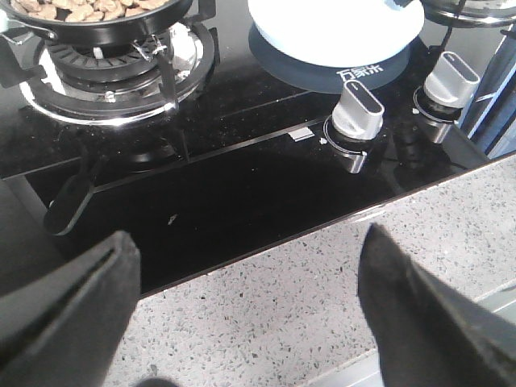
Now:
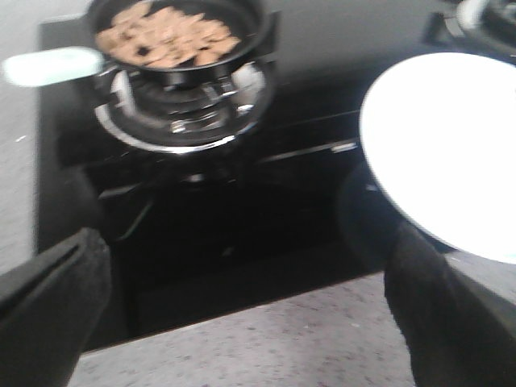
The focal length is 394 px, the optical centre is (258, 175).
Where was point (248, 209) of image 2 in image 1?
[194, 175]
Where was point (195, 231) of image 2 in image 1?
[135, 203]
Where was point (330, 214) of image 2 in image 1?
[283, 172]
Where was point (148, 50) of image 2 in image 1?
[70, 12]
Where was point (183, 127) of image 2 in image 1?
[117, 97]
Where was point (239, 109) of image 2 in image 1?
[176, 76]
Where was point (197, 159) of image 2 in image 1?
[137, 130]
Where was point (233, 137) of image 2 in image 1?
[172, 104]
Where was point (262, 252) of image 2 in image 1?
[211, 217]
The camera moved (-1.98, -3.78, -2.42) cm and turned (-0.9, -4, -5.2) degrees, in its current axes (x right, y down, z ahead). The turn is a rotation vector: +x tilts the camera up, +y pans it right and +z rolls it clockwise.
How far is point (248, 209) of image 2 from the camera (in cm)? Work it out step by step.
Same point in image 1: (194, 175)
Lens distortion: small
Corrected for the turn = (194, 175) rotated by (0.9, 4, 5.2) degrees = (222, 164)
Shift in y = 164 − 209 = -45 px
Pixels from centre = 164 − 175 = -11 px
Depth = (focal length × move down − pixels from centre × move ahead) ÷ shift = (394 × (-3.78) − (-11) × (-2.42)) ÷ (-45) = (-1489.32 − 26.62) ÷ (-45) = -1515.94 ÷ (-45) = 33.7 cm
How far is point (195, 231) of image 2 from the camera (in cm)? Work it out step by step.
Same point in image 1: (135, 203)
Lens distortion: small
Corrected for the turn = (135, 203) rotated by (0.9, 4, 5.2) degrees = (163, 187)
Shift in y = 187 − 231 = -44 px
Pixels from centre = 187 − 175 = 12 px
Depth = (focal length × move down − pixels from centre × move ahead) ÷ shift = (394 × (-3.78) − 12 × (-2.42)) ÷ (-44) = (-1489.32 − (-29.04)) ÷ (-44) = -1460.28 ÷ (-44) = 33.2 cm
